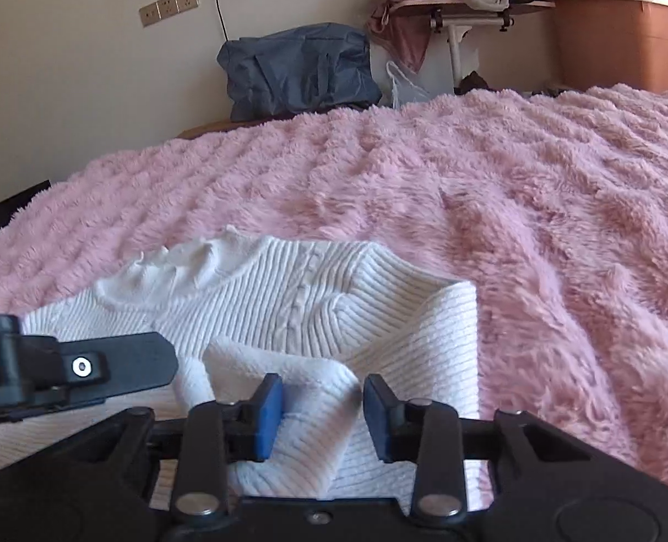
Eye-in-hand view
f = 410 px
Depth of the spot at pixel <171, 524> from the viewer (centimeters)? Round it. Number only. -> 5
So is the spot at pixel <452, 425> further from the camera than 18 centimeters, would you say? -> Nope
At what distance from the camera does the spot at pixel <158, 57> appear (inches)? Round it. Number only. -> 56
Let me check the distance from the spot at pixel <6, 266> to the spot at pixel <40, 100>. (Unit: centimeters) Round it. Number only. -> 166
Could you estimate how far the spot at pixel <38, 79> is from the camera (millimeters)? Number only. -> 1432
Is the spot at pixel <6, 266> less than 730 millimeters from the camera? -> Yep
